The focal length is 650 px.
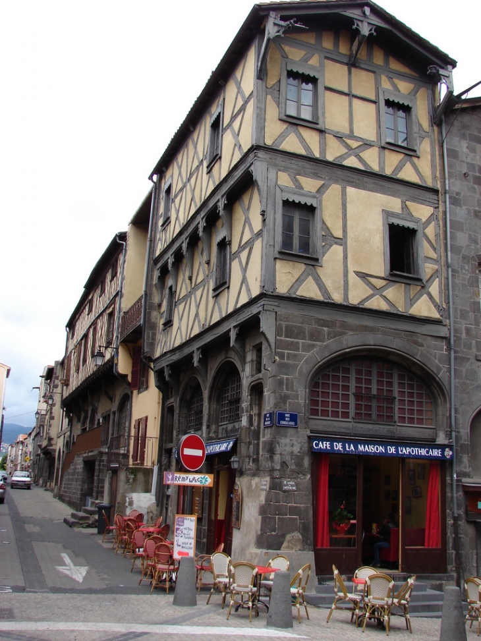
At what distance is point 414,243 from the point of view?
13.7m

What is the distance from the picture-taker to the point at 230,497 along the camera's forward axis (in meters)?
14.3

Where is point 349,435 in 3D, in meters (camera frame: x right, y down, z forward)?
(2.05, 2.16, 12.18)

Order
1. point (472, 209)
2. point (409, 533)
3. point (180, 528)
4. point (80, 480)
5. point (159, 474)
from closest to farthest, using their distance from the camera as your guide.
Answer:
point (180, 528), point (409, 533), point (472, 209), point (159, 474), point (80, 480)

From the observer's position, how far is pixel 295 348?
1188cm

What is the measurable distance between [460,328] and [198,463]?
6985 millimetres

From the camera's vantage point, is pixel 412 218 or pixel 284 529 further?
pixel 412 218

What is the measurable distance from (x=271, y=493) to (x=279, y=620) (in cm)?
278

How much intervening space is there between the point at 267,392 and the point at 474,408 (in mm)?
4717

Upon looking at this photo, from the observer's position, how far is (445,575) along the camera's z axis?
12.2 meters

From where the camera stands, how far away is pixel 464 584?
11.1 m

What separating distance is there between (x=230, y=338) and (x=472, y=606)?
663 cm

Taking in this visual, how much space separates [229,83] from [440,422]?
8.96 meters

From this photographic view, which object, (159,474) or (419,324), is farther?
(159,474)

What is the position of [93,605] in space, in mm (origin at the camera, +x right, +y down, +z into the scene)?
(-2102, 4091, 9281)

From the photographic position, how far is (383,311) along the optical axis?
41.8ft

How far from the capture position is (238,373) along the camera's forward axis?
14344mm

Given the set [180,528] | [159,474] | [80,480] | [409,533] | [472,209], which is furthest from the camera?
[80,480]

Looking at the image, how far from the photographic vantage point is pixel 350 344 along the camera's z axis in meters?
12.3

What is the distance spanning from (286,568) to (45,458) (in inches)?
2051

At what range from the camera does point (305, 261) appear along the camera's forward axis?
12.3 metres

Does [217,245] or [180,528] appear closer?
[180,528]

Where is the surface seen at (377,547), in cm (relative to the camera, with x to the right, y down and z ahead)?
(260, 430, 1225)
